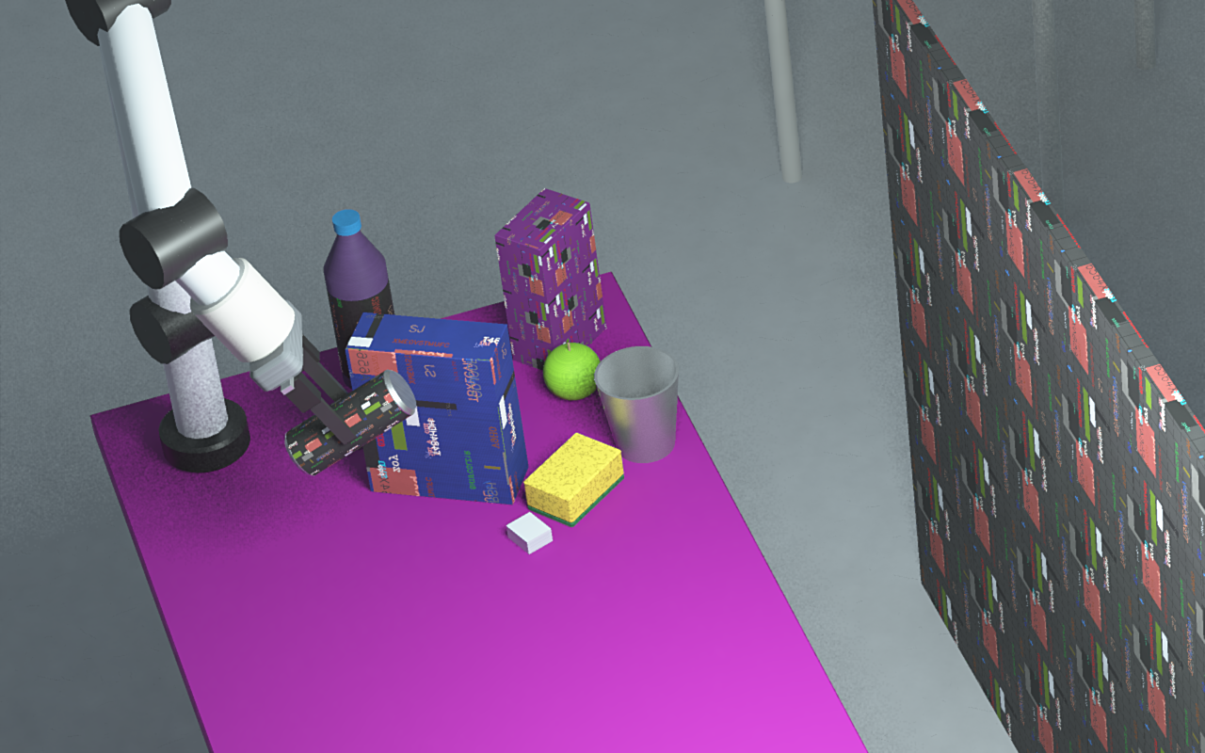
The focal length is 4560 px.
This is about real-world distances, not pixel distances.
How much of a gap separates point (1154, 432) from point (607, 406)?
2.164 ft

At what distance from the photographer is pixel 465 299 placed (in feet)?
20.043

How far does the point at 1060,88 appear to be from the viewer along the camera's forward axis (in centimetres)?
634.0

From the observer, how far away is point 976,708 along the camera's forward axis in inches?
212.14

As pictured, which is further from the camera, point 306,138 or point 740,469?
point 306,138

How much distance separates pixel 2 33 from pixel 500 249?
200.1 centimetres

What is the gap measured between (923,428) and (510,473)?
2.330 feet

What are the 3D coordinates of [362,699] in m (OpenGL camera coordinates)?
(-0.243, -0.327, -4.619)

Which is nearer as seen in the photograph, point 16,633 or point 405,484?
point 405,484

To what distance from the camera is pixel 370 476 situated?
485.9cm

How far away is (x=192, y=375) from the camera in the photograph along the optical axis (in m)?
4.865

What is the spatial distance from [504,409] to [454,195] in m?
1.556

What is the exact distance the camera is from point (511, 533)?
4778mm

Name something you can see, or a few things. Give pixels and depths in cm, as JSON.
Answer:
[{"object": "sponge", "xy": [574, 480], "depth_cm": 478.9}, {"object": "cup", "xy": [640, 401], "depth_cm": 479.2}]

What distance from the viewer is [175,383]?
15.999 feet

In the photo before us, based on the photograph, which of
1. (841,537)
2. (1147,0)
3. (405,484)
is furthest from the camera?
(1147,0)

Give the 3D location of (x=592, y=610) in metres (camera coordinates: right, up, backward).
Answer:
(-0.010, -0.240, -4.687)

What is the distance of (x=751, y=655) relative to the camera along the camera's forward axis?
15.119 ft
